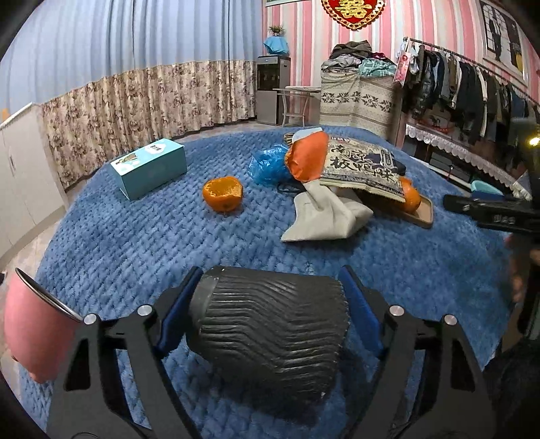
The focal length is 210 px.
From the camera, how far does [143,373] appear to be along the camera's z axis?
0.126ft

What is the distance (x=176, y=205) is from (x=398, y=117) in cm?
231.5

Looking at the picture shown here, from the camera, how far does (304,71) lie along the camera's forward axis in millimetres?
2307

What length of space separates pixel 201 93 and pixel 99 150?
1.39 meters

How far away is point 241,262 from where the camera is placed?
6.71 inches

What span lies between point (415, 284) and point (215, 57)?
2874mm

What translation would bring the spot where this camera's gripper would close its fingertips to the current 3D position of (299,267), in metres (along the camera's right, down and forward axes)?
(0.025, 0.009, 0.038)

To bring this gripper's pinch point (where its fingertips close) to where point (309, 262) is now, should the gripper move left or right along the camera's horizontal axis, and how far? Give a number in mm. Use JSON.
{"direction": "right", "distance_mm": 34}

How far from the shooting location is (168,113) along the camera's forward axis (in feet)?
6.51

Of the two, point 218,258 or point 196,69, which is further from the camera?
point 196,69

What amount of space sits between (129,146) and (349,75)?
2360 millimetres

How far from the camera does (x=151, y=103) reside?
1.75 m

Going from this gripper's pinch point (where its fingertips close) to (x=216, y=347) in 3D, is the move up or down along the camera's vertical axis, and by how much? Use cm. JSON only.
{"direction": "down", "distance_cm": 2.2}

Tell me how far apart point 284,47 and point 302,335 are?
311.2 centimetres

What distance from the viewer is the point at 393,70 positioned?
4.464ft

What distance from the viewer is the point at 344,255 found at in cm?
17.8

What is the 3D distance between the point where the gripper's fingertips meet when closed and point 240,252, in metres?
0.06

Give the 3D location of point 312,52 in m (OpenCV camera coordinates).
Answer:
(0.551, -2.121, 2.086)

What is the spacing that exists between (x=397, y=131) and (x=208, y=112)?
7.428 feet

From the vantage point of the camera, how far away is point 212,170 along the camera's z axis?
30.7cm

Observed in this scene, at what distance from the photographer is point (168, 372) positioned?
0.313ft

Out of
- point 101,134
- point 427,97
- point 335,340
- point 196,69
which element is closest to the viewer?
point 335,340

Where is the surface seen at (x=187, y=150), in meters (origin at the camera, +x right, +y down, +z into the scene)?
(-0.159, -0.125, 0.368)

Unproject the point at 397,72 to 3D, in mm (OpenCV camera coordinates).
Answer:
(1153, -1288, 1295)

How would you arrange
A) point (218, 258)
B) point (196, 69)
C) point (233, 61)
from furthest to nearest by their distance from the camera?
point (233, 61) > point (196, 69) > point (218, 258)

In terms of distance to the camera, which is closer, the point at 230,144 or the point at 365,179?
the point at 365,179
